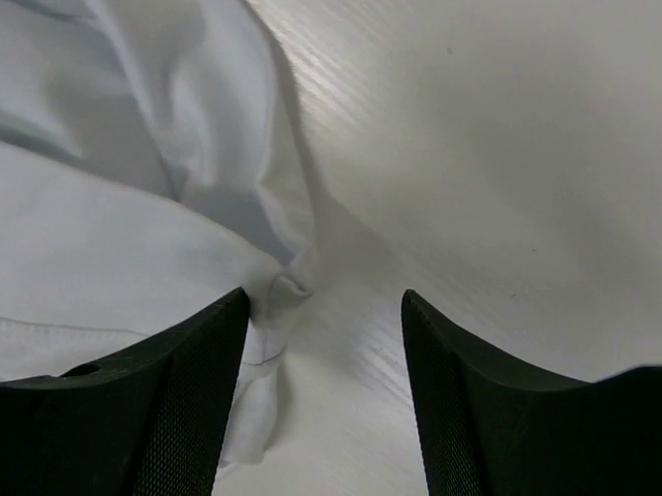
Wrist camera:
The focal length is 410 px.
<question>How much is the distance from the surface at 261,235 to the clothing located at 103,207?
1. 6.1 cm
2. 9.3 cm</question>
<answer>1.</answer>
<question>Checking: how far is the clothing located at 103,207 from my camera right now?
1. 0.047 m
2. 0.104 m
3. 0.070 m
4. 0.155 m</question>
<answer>4.</answer>
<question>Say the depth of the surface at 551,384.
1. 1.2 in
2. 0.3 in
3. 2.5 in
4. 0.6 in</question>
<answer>3.</answer>
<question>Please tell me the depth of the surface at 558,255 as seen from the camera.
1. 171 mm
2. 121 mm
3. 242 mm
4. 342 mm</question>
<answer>1.</answer>
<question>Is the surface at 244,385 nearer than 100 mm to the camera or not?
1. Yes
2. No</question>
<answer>2.</answer>
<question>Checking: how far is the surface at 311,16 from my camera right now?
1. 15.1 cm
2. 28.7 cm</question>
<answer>1.</answer>
